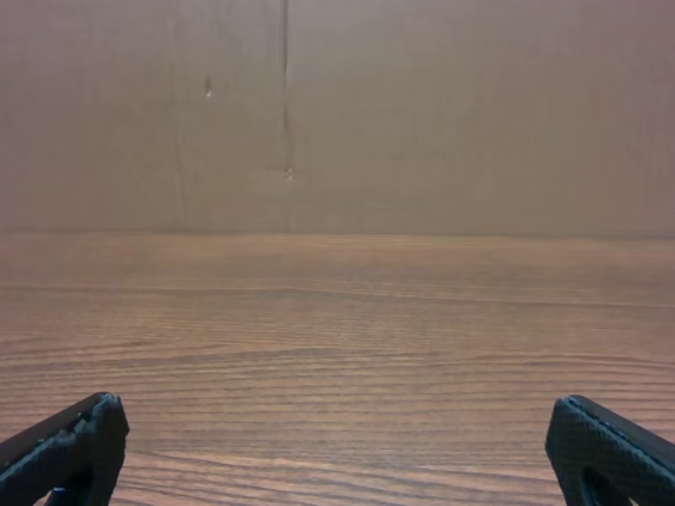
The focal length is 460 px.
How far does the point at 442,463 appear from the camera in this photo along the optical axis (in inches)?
11.81

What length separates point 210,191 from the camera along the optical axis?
0.635m

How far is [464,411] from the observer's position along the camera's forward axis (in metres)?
0.341

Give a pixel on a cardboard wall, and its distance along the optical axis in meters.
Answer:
(454, 114), 0.576 meters

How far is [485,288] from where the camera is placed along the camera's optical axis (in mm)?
501

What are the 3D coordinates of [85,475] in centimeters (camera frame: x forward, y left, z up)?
(8.2, 4.6, -4.0)

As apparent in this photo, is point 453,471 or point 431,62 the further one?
point 431,62

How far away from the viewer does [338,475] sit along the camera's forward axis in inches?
11.52

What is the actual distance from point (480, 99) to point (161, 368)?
1.555ft

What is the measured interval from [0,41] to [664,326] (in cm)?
82.6

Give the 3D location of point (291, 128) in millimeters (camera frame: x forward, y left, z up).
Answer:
(594, 60, 162)

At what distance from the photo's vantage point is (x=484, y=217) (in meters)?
0.627

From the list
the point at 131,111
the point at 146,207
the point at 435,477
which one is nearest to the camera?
the point at 435,477

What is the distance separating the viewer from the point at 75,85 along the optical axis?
23.14 inches

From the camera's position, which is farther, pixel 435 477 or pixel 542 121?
pixel 542 121

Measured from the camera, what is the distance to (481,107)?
0.570m

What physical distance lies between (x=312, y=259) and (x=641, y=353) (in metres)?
0.354

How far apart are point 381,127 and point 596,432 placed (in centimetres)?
54.5
